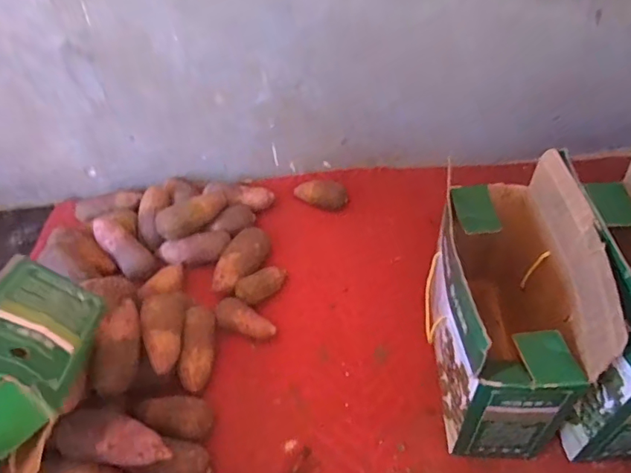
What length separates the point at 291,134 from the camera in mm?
1129

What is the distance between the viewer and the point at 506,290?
89.7 centimetres

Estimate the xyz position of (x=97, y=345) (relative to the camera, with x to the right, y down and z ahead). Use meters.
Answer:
(-0.358, 0.179, 0.805)

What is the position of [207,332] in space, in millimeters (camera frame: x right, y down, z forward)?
(-200, 176, 906)

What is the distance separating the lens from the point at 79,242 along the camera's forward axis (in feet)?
3.502

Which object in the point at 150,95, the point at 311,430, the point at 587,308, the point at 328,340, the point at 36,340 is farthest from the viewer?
the point at 150,95

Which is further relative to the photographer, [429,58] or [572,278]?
[429,58]

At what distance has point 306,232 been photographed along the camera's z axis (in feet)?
3.636

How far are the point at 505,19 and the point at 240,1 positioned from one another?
0.516 metres

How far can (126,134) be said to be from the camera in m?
1.088

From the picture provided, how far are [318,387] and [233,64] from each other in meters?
0.662

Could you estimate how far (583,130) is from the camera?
114.0cm

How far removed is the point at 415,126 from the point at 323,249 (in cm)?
34.5

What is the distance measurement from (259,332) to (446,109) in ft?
2.067

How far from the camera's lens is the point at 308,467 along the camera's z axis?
78.5cm

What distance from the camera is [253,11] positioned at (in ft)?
3.073

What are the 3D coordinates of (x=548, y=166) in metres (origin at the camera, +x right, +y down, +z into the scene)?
(0.349, -0.105, 0.737)

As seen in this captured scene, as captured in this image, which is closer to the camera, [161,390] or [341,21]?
[161,390]

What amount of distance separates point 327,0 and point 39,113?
647 mm

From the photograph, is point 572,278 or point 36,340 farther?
point 572,278

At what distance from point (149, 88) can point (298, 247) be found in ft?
1.501

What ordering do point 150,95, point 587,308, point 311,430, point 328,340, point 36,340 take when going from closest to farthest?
point 36,340, point 587,308, point 311,430, point 328,340, point 150,95

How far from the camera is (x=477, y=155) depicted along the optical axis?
116.1 cm
